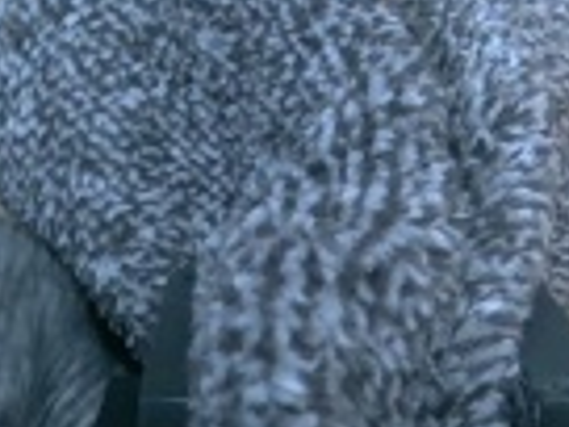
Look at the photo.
[request] Based on this photo, what's the distance between point (479, 387) and the knit fabric at pixel (349, 399)?
[reply] Measured point to point, point (479, 387) and the knit fabric at pixel (349, 399) are 14 mm apart.
[request] Based on this photo, what's the distance between point (495, 345) and point (462, 69)?
[reply] Measured point to point, point (495, 345) and point (462, 69) are 37 mm apart.
[request] Based on this photo, what's the distance between point (466, 357) and point (202, 73)?
[reply] Measured point to point, point (466, 357) and point (202, 73) are 59 mm apart.
[request] Based on this photo, what's the distance between point (307, 14) and point (361, 18)?
[reply] Measured point to point, point (307, 14) and point (361, 18) are 8 mm apart.
[request] What's the range from the camera to point (202, 73)?
[reply] The distance from the camera to point (202, 73) is 124 mm.
[request] I'm trying to figure out if point (479, 387) or point (462, 69) is closer to the camera. Which?
[reply] Between point (479, 387) and point (462, 69), the one closer to the camera is point (479, 387).
[request] What is the distance between the camera and the knit fabric at pixel (349, 399)?
[reply] The camera sees the knit fabric at pixel (349, 399) at a depth of 75 mm.
[request] What's the depth to point (495, 345)?
[reply] Point (495, 345) is at a depth of 85 mm.
